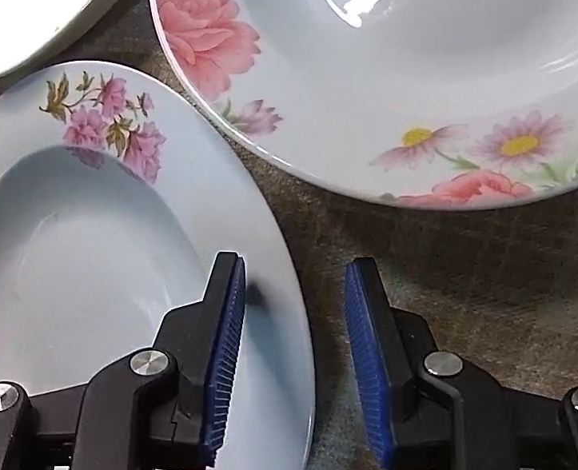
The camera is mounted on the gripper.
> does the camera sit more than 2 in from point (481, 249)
Yes
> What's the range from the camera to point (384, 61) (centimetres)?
Around 13.9 cm
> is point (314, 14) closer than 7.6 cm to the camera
No
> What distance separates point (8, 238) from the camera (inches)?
Around 7.5 in
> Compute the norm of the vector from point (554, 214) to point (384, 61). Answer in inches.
Around 2.7 in
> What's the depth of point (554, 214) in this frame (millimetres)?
Around 125 mm
